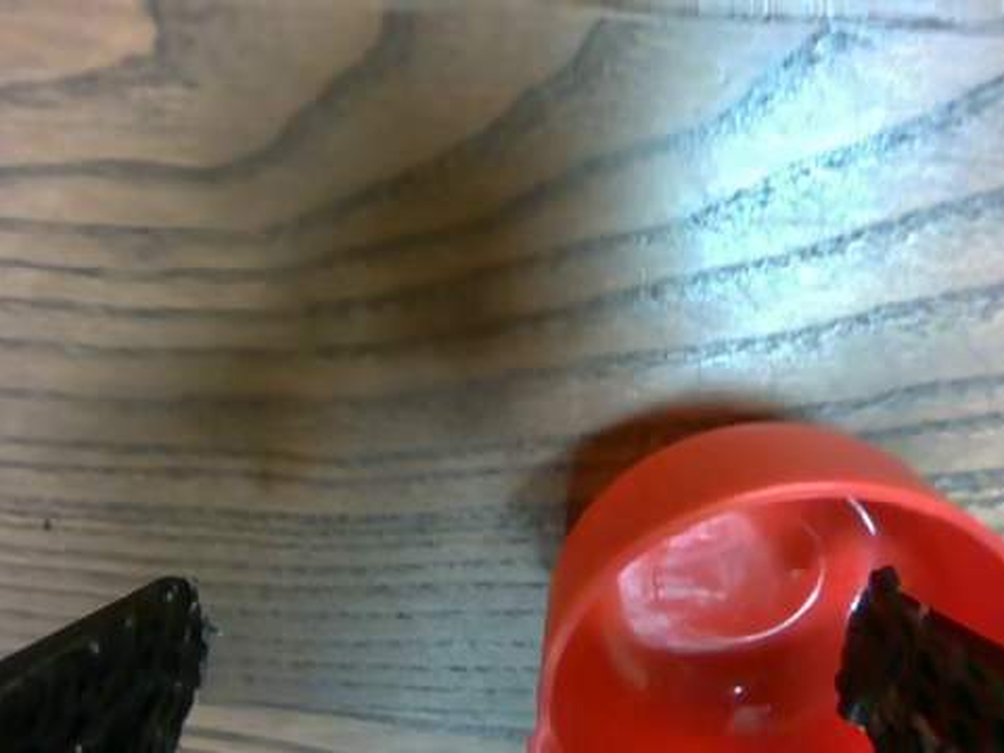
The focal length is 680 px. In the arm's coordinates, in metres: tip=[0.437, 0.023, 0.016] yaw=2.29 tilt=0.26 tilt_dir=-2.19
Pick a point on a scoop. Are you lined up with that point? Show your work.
Scoop: at (731, 542)
Going straight down, the gripper lands at: (537, 550)
Gap right in the picture ≈ 0.032 m
Gap up in the picture ≈ 0.004 m
Picture right, in the arm's axes = (cos(yaw), sin(yaw)) = (cos(2.29), sin(2.29)) = (-0.659, 0.752)
Picture up, in the arm's axes = (-sin(yaw), cos(yaw)) = (-0.752, -0.659)
Move = gap right * picture right + gap up * picture up = 0.032 * (-0.659, 0.752) + 0.004 * (-0.752, -0.659) = (-0.024, 0.021) m
Goal = tip + move = (0.437, 0.023) + (-0.024, 0.021) = (0.413, 0.044) m
Length of the move = sqrt((-0.024)^2 + 0.021^2) = 0.032 m
Lined up (within 0.02 m)? 0.032 >= 0.02, so no
